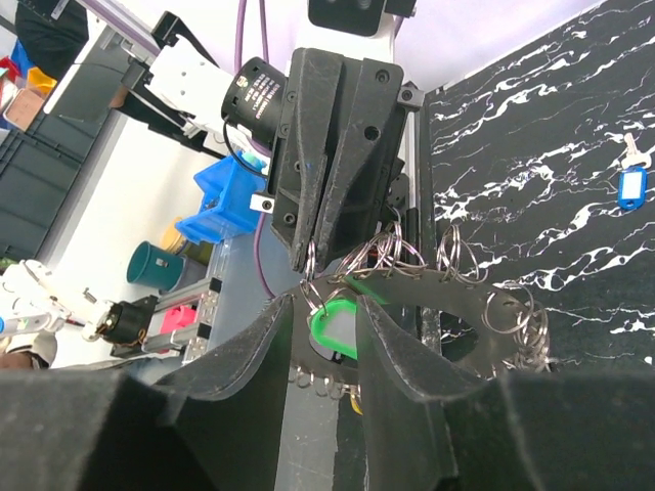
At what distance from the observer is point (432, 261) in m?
0.546

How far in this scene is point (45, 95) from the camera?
210.7 cm

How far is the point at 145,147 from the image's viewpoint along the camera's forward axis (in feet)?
8.151

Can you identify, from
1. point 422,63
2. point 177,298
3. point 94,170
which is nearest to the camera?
point 422,63

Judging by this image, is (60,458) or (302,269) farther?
(302,269)

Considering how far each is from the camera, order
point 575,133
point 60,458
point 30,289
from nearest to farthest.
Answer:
1. point 60,458
2. point 575,133
3. point 30,289

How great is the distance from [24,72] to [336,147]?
2.619 m

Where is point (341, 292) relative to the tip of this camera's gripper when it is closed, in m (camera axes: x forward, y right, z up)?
(0.012, 0.007, 0.003)

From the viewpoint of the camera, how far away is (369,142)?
0.649 feet

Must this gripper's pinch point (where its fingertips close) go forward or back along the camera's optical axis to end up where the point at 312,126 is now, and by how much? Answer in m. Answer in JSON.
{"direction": "forward", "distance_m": 0.050}

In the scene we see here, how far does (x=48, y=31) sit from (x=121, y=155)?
3.493 feet

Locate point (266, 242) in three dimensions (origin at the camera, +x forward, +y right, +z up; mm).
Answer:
(859, -131, 14)

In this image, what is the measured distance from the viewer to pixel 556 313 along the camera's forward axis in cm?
40.9

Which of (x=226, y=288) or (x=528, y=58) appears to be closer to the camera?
(x=528, y=58)

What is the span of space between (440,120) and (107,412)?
690 millimetres

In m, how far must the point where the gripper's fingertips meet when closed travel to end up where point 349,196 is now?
0.085

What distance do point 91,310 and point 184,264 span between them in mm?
1339

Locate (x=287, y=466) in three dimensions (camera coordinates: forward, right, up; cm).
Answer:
(56.0, -5.8, -30.5)

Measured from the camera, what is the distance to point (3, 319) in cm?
70.3

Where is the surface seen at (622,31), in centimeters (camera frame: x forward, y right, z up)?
(49.6, 36.8, 27.3)

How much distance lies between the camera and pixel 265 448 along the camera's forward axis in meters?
0.084

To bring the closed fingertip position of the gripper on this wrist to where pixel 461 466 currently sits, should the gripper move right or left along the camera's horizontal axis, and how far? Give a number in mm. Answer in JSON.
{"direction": "right", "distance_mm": 16}

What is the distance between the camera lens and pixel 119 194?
232.0 centimetres

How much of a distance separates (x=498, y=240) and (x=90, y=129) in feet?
8.059

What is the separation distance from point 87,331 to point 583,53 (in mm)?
1163

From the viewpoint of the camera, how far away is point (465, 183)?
563mm

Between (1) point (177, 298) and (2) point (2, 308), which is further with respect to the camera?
(1) point (177, 298)
